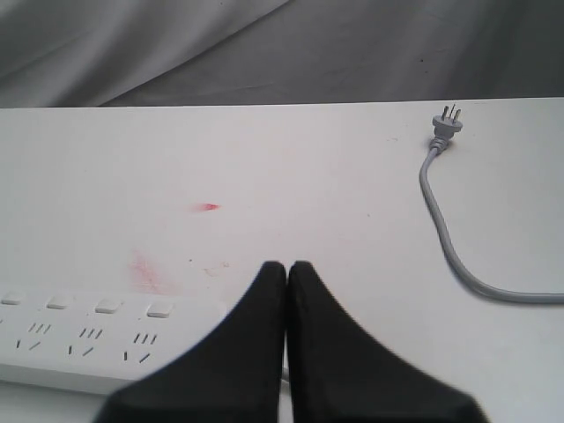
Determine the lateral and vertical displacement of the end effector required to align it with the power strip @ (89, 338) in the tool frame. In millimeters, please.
Move 134 mm to the left and 130 mm down to align with the power strip @ (89, 338).
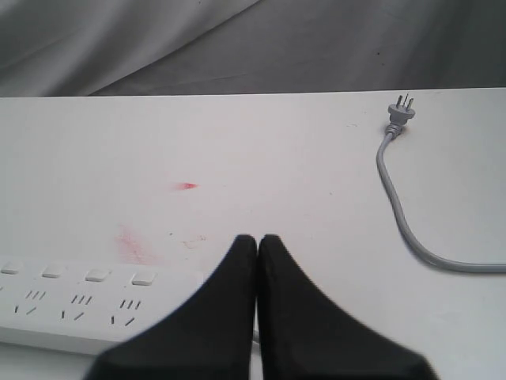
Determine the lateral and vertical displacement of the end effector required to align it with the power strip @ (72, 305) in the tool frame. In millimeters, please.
Move 141 mm to the left and 131 mm down to align with the power strip @ (72, 305).
